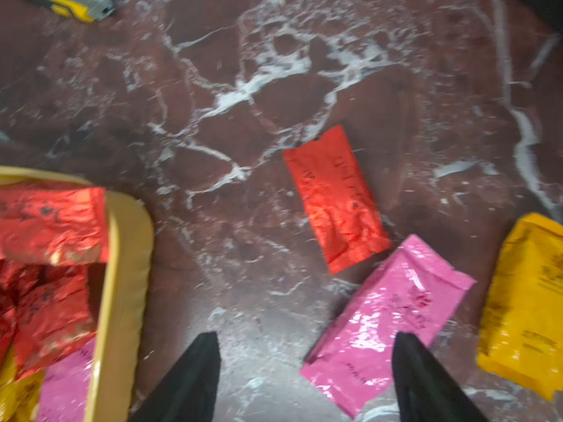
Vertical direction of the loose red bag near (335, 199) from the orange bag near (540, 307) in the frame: up
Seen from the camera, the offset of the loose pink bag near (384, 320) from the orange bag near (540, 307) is 0.10 m left, 0.01 m down and 0.01 m forward.
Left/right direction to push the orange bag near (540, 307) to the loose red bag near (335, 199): left.
